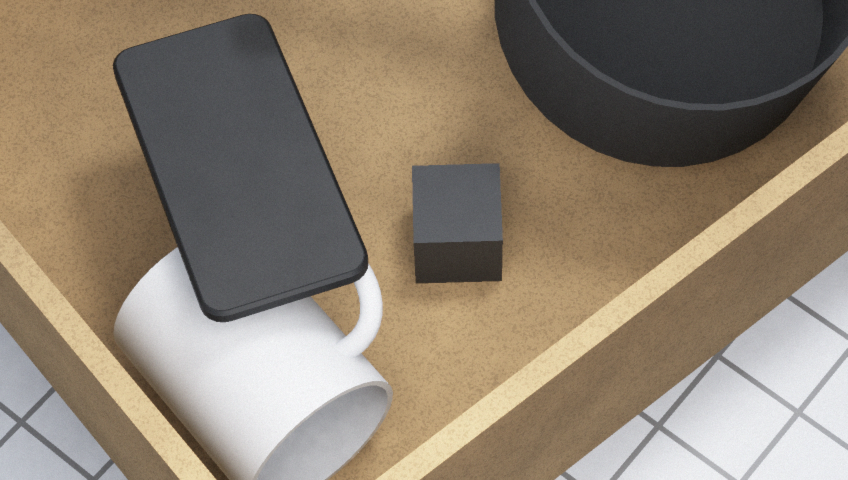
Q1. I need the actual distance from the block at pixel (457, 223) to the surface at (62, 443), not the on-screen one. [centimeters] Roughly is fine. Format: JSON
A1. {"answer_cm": 21}

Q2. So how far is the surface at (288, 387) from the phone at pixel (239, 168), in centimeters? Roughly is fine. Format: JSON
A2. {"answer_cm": 10}

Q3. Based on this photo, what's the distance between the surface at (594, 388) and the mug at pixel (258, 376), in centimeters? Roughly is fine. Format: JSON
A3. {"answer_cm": 15}

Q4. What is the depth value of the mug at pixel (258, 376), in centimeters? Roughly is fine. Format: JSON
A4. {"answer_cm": 102}

